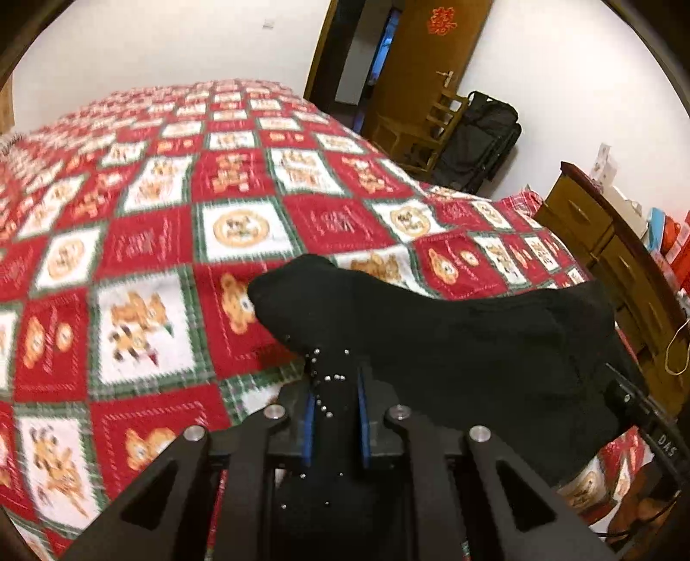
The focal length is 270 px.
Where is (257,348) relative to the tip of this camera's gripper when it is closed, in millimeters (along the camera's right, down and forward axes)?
(-50, -1, 28)

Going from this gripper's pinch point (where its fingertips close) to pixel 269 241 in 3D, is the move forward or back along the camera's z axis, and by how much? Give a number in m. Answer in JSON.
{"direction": "forward", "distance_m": 0.089}

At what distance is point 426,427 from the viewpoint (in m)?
0.07

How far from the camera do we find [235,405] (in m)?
0.13

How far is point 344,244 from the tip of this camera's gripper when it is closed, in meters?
0.14

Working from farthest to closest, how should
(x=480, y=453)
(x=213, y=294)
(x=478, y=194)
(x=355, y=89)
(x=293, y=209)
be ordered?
(x=355, y=89), (x=478, y=194), (x=293, y=209), (x=213, y=294), (x=480, y=453)

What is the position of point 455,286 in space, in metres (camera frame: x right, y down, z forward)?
(0.114, -0.008, 0.236)

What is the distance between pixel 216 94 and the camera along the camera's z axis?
563mm

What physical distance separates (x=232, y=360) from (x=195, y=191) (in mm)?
202

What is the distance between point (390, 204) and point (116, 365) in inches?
12.83

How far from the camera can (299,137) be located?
0.41 m

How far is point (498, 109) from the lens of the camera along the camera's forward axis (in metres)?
1.23

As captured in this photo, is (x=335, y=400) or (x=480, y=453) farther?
(x=335, y=400)

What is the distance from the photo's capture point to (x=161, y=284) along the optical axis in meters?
0.16

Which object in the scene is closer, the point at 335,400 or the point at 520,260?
the point at 335,400

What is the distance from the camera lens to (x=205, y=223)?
0.21m

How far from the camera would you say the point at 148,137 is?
320 millimetres

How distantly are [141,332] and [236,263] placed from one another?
0.09m

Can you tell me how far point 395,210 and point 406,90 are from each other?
2559mm

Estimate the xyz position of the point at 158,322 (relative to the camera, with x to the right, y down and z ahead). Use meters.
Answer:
(-0.121, 0.019, 0.148)

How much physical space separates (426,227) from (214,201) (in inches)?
9.50

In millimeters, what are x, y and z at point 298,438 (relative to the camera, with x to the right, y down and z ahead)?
(-11, 40, 66)

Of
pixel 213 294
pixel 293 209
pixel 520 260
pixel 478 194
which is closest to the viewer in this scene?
pixel 213 294

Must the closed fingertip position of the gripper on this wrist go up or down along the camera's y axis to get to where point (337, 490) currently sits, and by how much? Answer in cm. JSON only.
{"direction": "down", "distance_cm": 3.1}

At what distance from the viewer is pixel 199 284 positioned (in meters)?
0.17

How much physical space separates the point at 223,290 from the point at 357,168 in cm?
29.3

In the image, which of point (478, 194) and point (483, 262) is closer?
point (483, 262)
